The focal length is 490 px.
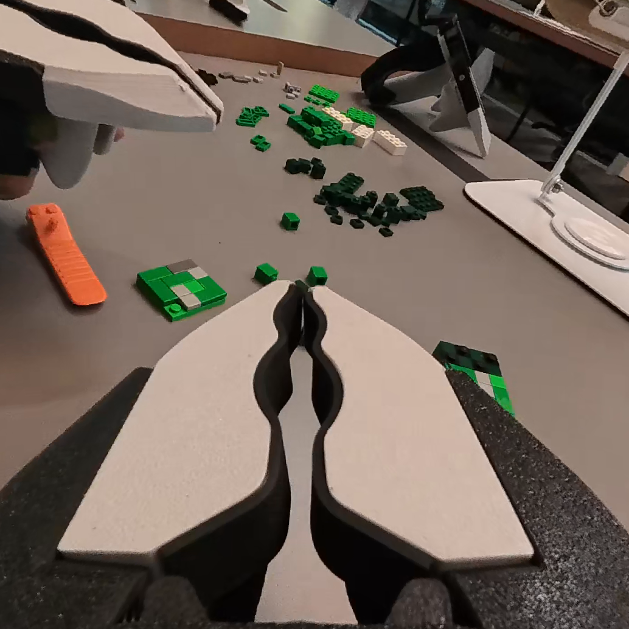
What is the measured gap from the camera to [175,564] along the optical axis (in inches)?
2.43

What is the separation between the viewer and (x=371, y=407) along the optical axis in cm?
8.6

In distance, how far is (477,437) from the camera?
81 mm

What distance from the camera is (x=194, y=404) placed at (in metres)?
0.086

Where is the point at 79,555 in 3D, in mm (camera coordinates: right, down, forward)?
(-30, 31, 62)

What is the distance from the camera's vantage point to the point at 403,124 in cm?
58.5

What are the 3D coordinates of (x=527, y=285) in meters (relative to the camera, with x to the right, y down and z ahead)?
(0.159, -0.021, 0.373)

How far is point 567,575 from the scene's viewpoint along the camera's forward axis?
0.062 m

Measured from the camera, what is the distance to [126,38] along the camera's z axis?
17.4 cm

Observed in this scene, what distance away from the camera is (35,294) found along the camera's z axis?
0.717ft

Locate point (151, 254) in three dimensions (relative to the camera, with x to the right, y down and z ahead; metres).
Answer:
(-0.089, -0.032, 0.265)

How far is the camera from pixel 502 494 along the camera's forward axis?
72 mm

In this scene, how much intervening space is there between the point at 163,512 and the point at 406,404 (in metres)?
0.044

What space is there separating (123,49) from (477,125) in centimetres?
47.0
